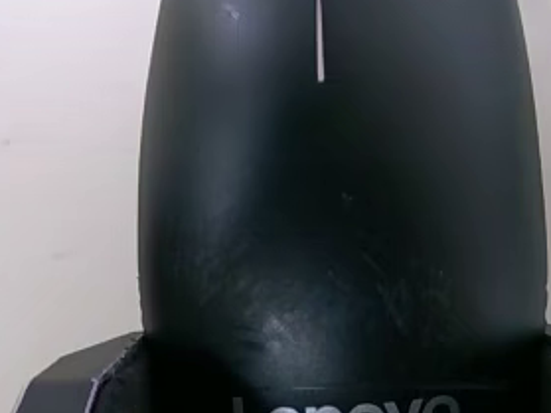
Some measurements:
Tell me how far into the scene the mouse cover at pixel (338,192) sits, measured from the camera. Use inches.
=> The camera is 3.5in from the mouse cover at pixel (338,192).
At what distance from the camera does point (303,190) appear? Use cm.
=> The camera is 8.9cm from point (303,190).
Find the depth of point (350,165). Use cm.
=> Its depth is about 8.9cm.
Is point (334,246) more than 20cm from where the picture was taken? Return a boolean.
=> False
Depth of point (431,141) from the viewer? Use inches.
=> Looks like 3.6in.
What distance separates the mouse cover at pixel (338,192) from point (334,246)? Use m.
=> 0.006m
